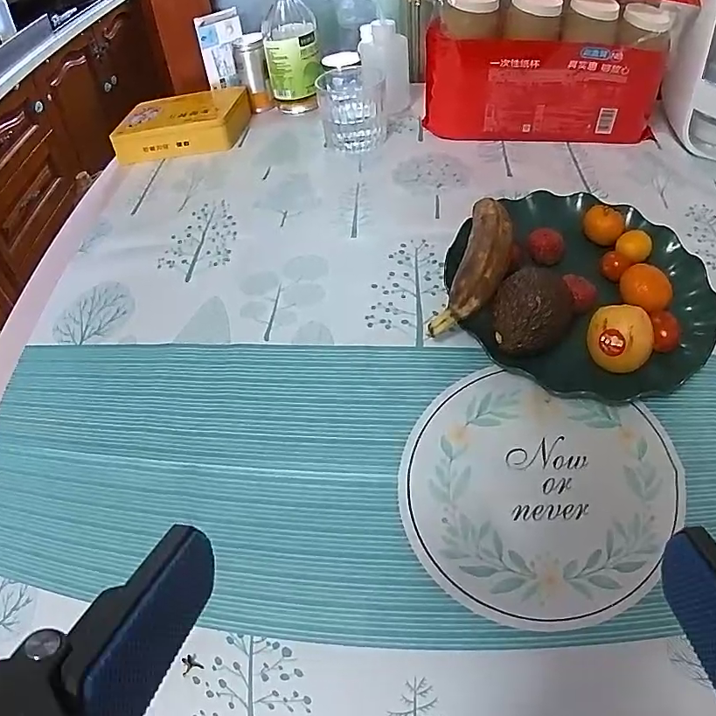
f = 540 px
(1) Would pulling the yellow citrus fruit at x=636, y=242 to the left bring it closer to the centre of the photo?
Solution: Yes
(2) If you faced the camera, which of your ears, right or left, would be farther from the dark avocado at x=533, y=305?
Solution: Right
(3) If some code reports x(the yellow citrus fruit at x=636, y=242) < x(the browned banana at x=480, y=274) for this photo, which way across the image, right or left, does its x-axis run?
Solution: Left
